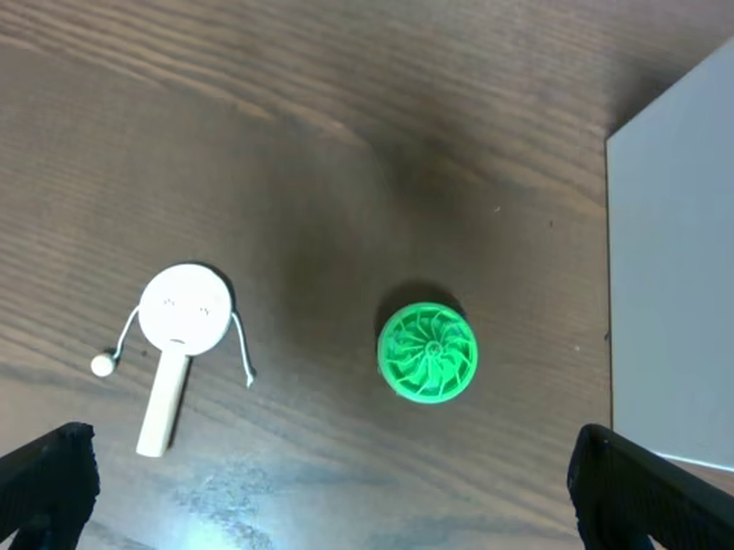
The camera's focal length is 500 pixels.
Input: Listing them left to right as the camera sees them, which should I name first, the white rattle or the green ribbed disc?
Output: the white rattle
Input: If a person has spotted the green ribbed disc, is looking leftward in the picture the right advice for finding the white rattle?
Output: yes
